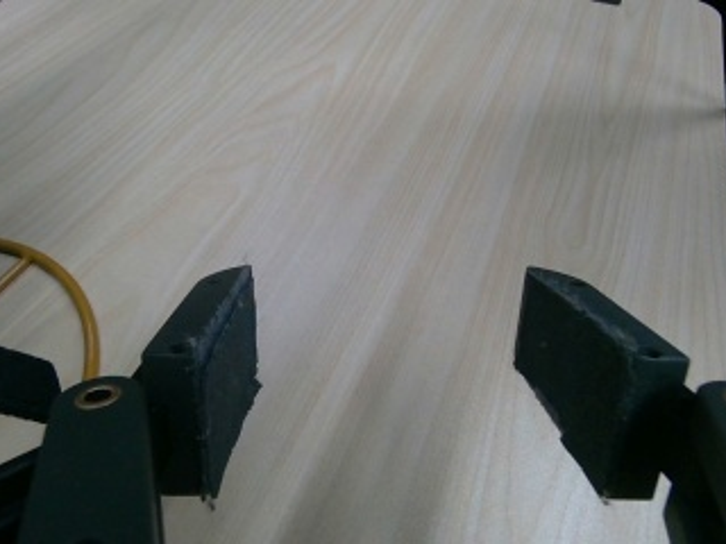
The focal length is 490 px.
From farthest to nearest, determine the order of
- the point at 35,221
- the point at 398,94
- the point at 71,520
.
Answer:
the point at 398,94 → the point at 35,221 → the point at 71,520

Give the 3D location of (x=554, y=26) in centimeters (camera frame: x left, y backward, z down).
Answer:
(-14.0, -36.4, -18.1)

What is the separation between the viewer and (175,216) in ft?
0.763

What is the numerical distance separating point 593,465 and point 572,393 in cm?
1.2

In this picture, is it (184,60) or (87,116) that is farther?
(184,60)

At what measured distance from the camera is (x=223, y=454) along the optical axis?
0.268 ft

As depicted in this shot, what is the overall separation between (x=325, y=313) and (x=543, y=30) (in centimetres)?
28.7

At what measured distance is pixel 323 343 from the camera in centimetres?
19.7

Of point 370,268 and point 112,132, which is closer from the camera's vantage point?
point 370,268

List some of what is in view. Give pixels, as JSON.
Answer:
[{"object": "yellow ring", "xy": [35, 257]}]

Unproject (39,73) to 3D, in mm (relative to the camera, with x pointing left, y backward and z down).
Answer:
(202, -298, -124)

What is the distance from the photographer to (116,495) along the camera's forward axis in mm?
51

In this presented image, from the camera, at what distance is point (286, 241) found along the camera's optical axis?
227 millimetres

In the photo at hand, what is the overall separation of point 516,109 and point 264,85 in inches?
6.06

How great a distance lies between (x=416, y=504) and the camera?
0.164m

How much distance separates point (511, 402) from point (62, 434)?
16.1 centimetres

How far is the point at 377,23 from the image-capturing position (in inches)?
13.93

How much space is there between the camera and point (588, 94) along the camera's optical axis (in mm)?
314
